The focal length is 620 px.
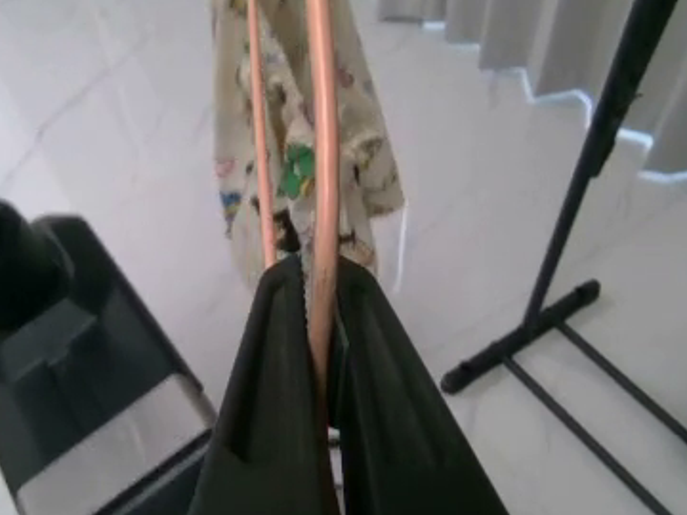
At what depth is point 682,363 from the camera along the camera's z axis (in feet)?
4.153

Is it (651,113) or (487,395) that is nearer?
(487,395)

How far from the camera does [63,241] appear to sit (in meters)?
0.510

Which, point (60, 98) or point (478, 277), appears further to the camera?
point (60, 98)

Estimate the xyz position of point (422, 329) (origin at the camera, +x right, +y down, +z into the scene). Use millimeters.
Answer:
(163, 154, 1338)

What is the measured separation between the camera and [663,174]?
157.2cm

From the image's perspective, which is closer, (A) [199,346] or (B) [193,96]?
(A) [199,346]

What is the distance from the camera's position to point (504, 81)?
1.814 metres

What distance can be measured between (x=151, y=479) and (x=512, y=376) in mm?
983

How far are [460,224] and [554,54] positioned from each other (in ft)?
1.715

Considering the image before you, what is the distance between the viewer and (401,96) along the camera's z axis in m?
1.810

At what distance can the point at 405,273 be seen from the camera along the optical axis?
4.705 ft

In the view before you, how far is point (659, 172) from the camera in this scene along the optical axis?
157.4 centimetres

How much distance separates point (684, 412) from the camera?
120.3cm

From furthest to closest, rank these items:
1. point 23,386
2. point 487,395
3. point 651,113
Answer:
point 651,113 > point 487,395 > point 23,386

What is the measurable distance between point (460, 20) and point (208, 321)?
115.9 cm

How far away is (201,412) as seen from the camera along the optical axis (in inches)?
16.51

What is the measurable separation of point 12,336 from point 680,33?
1477mm

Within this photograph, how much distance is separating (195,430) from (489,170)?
1.332m

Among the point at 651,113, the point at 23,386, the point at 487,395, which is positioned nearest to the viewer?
the point at 23,386

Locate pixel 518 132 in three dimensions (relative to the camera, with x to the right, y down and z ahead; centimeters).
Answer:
(44.6, -32.3, 169.3)

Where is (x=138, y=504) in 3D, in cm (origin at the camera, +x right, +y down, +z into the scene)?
(-13.9, 16.8, 39.3)

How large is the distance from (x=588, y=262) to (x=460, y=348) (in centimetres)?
36.2
